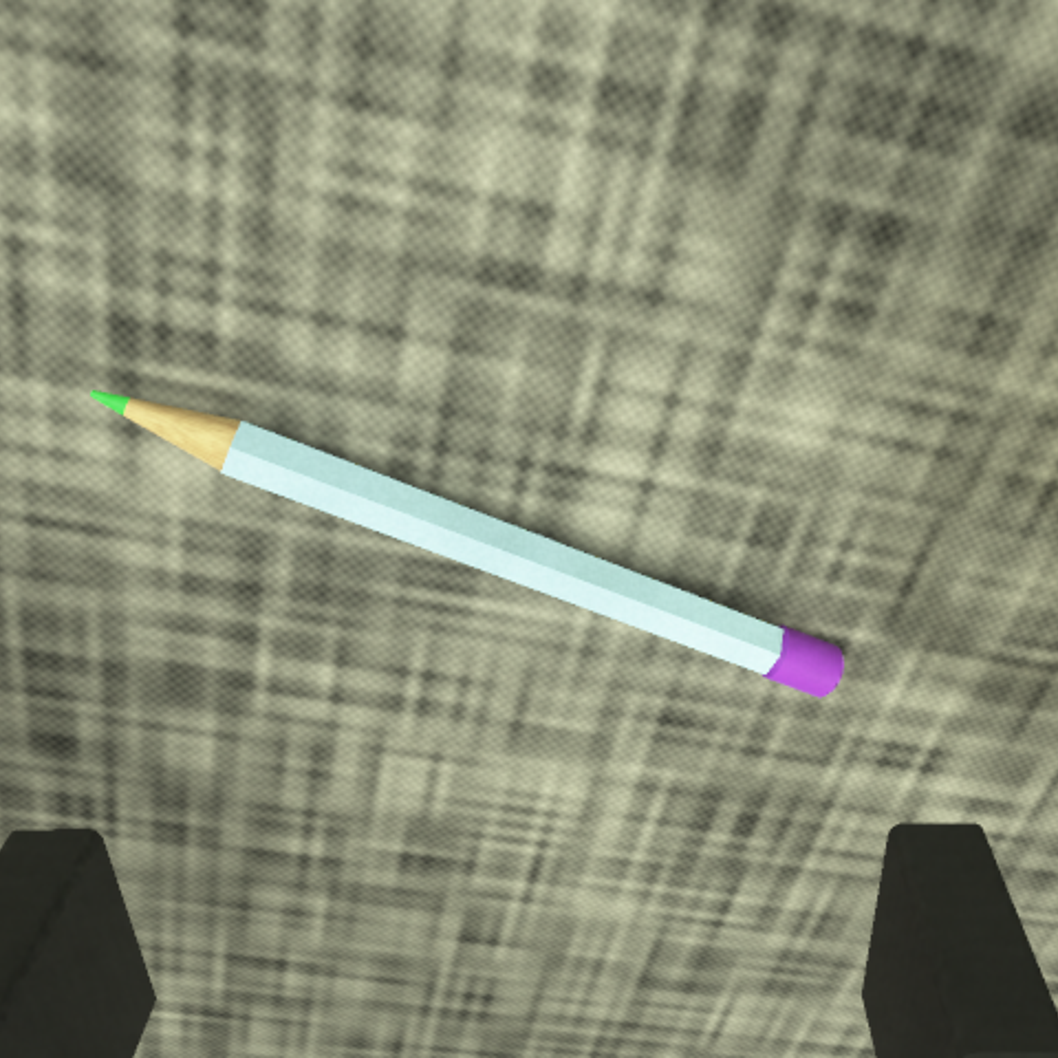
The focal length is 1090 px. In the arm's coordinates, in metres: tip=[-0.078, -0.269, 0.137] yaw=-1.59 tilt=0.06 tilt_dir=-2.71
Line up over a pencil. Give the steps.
Pencil: pixel (488, 543)
Spot straight below the gripper: (527, 458)
Offset right in the image ≈ -0.007 m
Offset up in the image ≈ -0.010 m
Image right, in the arm's axes = (cos(yaw), sin(yaw)) = (cos(-1.59), sin(-1.59)) = (-0.019, -1.000)
Image up, in the arm's axes = (-sin(yaw), cos(yaw)) = (1.000, -0.019)
Move = offset right × image right + offset up × image up = -0.007 × (-0.019, -1.000) + (-0.010) × (1.000, -0.019) = (-0.010, 0.007) m
Target = tip + move = (-0.078, -0.269) + (-0.010, 0.007) = (-0.088, -0.262) m
Distance to move = √((-0.010)² + 0.007²) = 0.012 m
Lined up to begin with (within 0.02 m)? 0.012 < 0.02, so yes
